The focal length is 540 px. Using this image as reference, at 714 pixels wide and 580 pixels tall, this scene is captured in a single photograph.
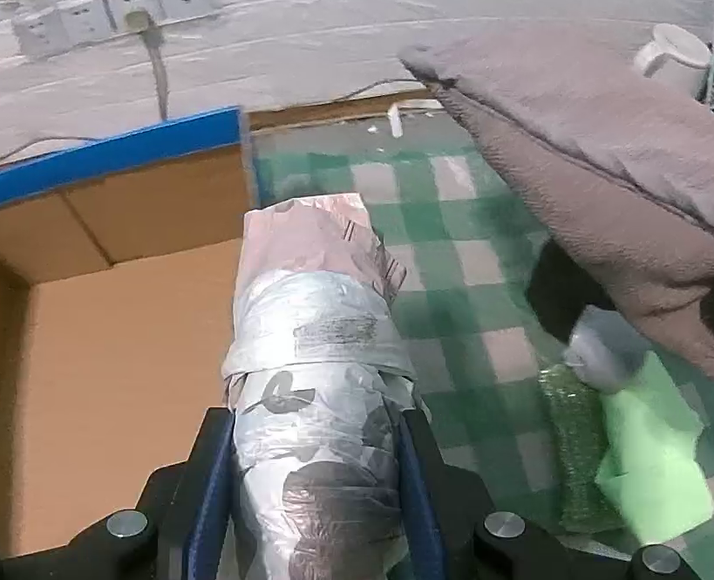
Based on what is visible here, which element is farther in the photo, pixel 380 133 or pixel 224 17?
pixel 380 133

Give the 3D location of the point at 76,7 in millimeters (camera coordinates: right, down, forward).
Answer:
(-429, -444, 666)

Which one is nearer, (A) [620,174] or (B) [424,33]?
(A) [620,174]

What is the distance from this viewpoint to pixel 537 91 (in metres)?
0.165

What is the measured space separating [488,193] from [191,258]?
0.219 m

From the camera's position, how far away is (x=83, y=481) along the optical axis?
27.9 centimetres

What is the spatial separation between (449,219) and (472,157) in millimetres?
58

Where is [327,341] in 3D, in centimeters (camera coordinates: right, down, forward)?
(-0.6, 1.1, 11.6)

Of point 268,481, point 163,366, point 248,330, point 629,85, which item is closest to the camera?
point 268,481

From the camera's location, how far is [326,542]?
91mm

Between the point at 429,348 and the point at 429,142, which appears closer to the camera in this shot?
the point at 429,348

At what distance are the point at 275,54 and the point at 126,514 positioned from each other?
0.878 metres

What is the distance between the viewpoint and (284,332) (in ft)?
0.383

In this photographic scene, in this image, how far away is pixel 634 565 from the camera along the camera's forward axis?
0.068 m

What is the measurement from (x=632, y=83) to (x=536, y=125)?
0.168 ft

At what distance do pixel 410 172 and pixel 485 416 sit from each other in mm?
179

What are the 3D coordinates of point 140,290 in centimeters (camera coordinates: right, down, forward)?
(-14.8, 0.1, 34.7)

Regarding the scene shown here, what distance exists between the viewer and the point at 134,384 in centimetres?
31.3

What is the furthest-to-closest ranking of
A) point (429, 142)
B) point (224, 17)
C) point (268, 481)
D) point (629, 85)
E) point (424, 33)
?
1. point (429, 142)
2. point (424, 33)
3. point (224, 17)
4. point (629, 85)
5. point (268, 481)

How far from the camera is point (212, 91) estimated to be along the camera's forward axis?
34.30 inches

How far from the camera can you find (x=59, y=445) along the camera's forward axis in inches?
11.47

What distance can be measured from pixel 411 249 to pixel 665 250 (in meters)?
0.224

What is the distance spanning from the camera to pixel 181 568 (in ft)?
0.224
